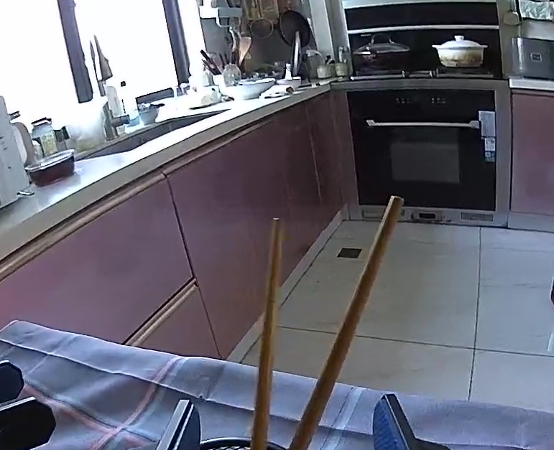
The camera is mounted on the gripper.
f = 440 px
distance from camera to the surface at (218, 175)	1.32 meters.
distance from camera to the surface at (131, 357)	0.40 meters.
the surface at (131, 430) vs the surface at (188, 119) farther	The surface at (188, 119).
